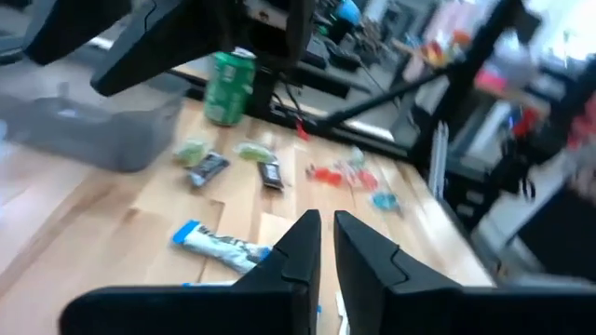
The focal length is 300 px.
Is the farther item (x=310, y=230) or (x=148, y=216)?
(x=148, y=216)

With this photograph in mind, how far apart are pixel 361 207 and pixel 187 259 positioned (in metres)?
0.259

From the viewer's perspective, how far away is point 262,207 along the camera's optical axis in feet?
1.208

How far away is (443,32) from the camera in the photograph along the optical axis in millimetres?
3113

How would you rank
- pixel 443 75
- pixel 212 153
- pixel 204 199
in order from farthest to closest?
1. pixel 443 75
2. pixel 212 153
3. pixel 204 199

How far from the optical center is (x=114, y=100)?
0.432 metres

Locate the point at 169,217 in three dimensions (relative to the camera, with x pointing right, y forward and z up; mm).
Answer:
(-132, 304, -47)

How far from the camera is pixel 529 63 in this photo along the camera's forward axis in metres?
1.704

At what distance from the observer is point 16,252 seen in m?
0.224

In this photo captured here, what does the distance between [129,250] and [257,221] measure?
13.0 centimetres

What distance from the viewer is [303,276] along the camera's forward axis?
6.1cm

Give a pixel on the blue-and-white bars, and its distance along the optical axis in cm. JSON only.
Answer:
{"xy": [219, 244], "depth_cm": 27.9}

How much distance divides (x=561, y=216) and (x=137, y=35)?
2542mm

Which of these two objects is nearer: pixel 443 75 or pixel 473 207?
pixel 443 75

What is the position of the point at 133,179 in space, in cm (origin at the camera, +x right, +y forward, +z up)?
(-18.5, 33.2, -1.0)

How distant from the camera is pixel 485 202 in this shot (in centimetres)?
70.0

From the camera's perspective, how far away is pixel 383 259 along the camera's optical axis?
2.71 inches

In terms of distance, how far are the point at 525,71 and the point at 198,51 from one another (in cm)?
211.3
